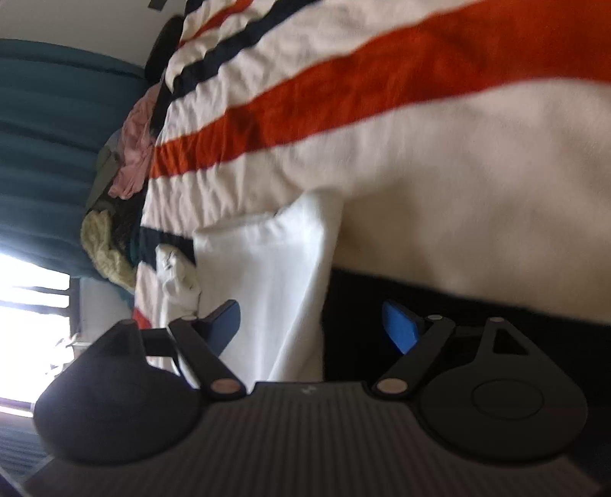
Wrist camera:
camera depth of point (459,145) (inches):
5.5
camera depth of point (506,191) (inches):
4.6
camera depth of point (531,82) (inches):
4.1
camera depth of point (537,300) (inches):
3.9
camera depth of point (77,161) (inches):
50.4
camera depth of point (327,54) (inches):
9.4
